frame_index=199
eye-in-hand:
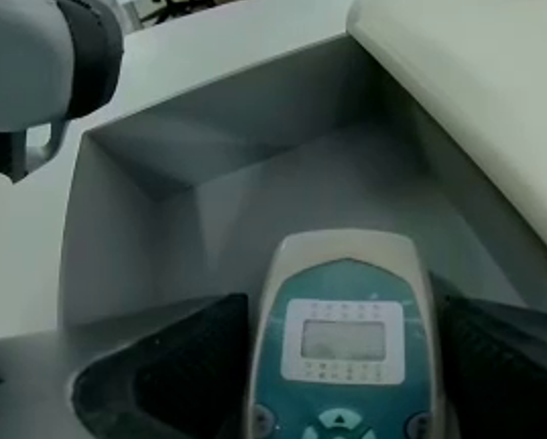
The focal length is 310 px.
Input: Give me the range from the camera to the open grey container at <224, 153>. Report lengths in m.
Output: 0.151 metres
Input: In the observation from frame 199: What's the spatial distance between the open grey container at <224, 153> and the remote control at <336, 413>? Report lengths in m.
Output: 0.118 metres
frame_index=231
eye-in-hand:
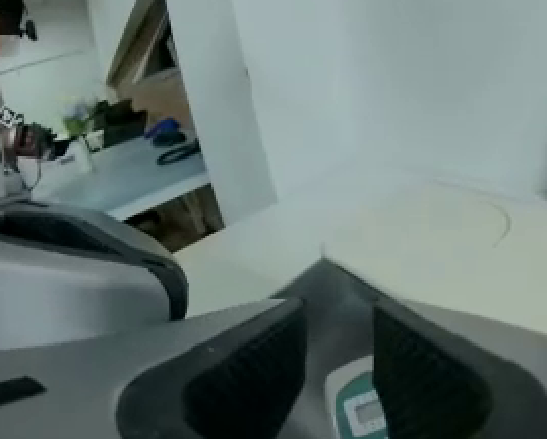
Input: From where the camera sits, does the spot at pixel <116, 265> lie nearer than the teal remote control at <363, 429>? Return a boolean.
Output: true
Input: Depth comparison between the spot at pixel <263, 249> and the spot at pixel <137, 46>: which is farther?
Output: the spot at pixel <137, 46>
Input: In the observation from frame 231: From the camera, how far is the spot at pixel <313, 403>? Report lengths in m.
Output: 0.214 metres
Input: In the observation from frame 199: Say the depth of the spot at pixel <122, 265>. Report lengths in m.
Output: 0.129 metres
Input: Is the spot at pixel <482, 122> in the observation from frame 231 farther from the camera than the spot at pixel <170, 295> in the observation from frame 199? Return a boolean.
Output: true
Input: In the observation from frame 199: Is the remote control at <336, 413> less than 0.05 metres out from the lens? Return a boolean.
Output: false
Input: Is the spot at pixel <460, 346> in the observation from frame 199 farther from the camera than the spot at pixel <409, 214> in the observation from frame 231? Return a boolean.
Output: false
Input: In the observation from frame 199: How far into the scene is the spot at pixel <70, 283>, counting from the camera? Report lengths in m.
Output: 0.095 metres
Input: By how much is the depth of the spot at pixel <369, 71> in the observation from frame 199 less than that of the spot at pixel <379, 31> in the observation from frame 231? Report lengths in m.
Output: 0.281 metres
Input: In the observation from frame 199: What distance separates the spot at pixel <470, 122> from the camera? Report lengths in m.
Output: 0.071 metres
